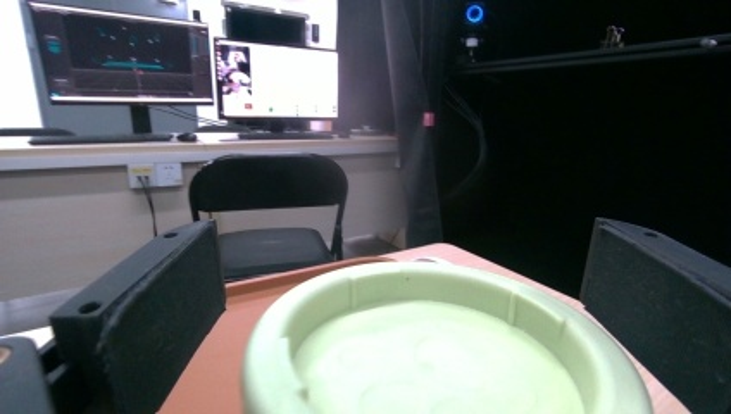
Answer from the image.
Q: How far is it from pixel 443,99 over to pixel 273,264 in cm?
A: The 3D distance between pixel 443,99 and pixel 273,264 comes to 94.4 centimeters.
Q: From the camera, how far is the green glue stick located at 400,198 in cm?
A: There isn't a green glue stick in this view.
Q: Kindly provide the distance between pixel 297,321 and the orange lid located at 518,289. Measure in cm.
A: I can't see the orange lid here.
